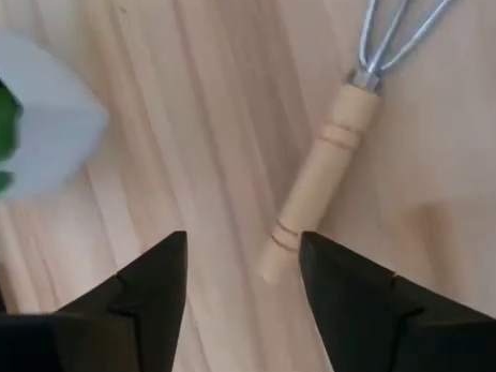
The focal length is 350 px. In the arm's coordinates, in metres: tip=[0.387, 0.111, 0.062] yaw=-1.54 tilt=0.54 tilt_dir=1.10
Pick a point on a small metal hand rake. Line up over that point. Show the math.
Small metal hand rake: pixel (325, 164)
Where the gripper would land: (294, 221)
Offset right in the picture ≈ 0.013 m
Offset up in the picture ≈ 0.026 m
Picture right, in the arm's axes = (cos(yaw), sin(yaw)) = (cos(-1.54), sin(-1.54)) = (0.031, -1.000)
Picture up, in the arm's axes = (-sin(yaw), cos(yaw)) = (1.000, 0.031)
Move = offset right * picture right + offset up * picture up = 0.013 * (0.031, -1.000) + 0.026 * (1.000, 0.031) = (0.026, -0.012) m
Goal = tip + move = (0.387, 0.111) + (0.026, -0.012) = (0.413, 0.099) m
Length of the move = sqrt(0.026^2 + (-0.012)^2) = 0.029 m
Lined up before the move (within 0.02 m)? 0.029 >= 0.02, so no
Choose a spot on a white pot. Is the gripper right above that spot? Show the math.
White pot: pixel (45, 112)
Where the gripper would land: (294, 221)
Offset right in the picture ≈ -0.102 m
Offset up in the picture ≈ 0.049 m
Picture right, in the arm's axes = (cos(yaw), sin(yaw)) = (cos(-1.54), sin(-1.54)) = (0.031, -1.000)
Picture up, in the arm's axes = (-sin(yaw), cos(yaw)) = (1.000, 0.031)
Move = offset right * picture right + offset up * picture up = -0.102 * (0.031, -1.000) + 0.049 * (1.000, 0.031) = (0.046, 0.104) m
Goal = tip + move = (0.387, 0.111) + (0.046, 0.104) = (0.433, 0.215) m
Length of the move = sqrt(0.046^2 + 0.104^2) = 0.114 m
Lined up (within 0.02 m)? 0.114 >= 0.02, so no
